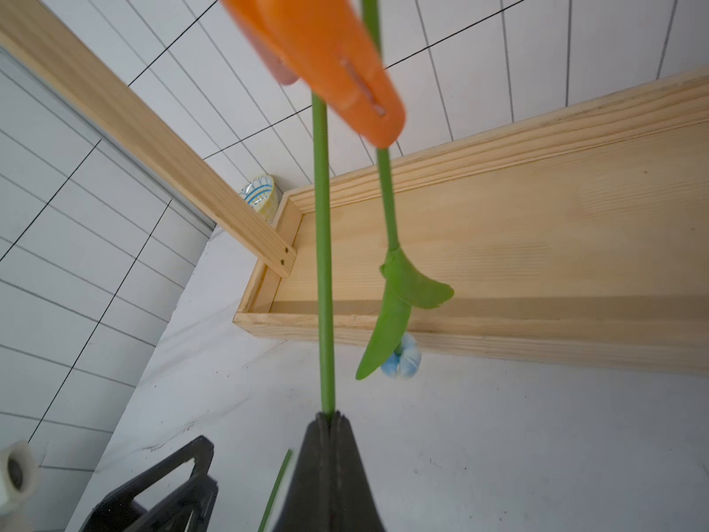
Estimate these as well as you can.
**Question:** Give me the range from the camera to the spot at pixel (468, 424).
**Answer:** about 27.3 centimetres

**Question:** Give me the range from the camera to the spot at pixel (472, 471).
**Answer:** about 25.4 centimetres

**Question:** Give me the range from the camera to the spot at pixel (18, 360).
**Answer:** about 44.3 centimetres

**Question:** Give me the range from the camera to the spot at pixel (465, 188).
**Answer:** about 40.5 centimetres

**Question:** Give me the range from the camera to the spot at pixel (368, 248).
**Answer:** about 43.2 centimetres

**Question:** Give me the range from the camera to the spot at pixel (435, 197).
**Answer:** about 42.1 centimetres

